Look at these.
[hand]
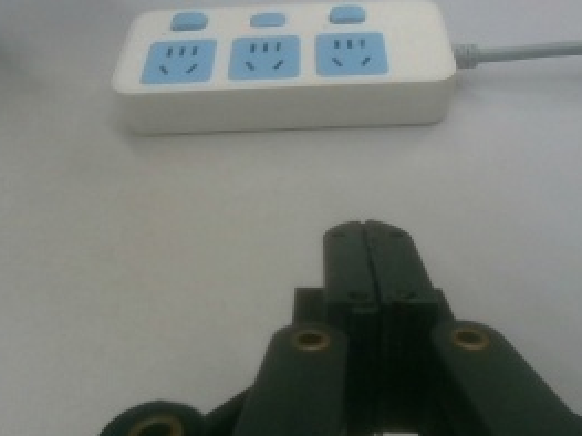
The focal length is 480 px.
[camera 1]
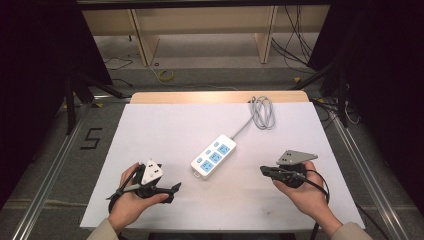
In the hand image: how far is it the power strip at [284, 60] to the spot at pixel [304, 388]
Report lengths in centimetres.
20.2
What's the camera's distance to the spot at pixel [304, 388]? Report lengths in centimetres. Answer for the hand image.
6.1
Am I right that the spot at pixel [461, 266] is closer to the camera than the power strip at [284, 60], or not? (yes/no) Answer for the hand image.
yes
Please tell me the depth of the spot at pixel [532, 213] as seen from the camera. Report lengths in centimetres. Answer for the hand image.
21.0
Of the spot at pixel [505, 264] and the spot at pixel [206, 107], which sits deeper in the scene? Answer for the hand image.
spot at pixel [206, 107]
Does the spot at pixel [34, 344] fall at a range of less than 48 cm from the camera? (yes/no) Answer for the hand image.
yes
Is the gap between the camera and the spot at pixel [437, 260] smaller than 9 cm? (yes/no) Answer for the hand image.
no
